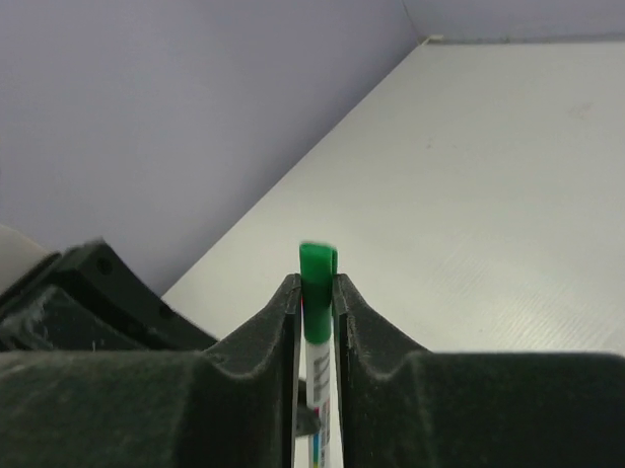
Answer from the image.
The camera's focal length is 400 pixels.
Input: Estimate the distance from the camera to the spot at (220, 286).
A) 30 cm
B) 61 cm
C) 121 cm
Output: B
Input: Estimate the distance from the camera to the spot at (362, 10).
A) 148 cm
B) 71 cm
Output: B
Input: Estimate the distance from the camera to the spot at (273, 168).
A) 74 cm
B) 252 cm
C) 136 cm
Output: A
Input: Estimate the distance from the camera to the spot at (228, 190).
A) 71 cm
B) 8 cm
C) 35 cm
D) 17 cm
Output: A
